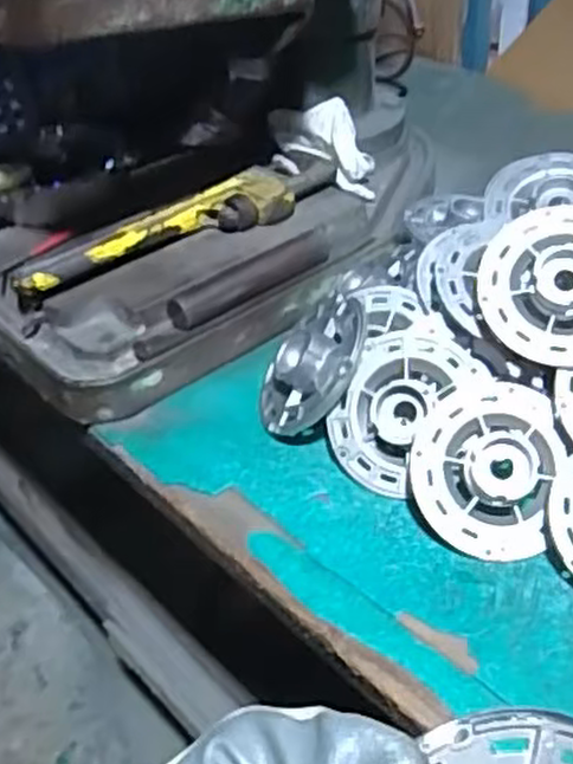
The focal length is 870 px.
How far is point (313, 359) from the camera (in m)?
0.613
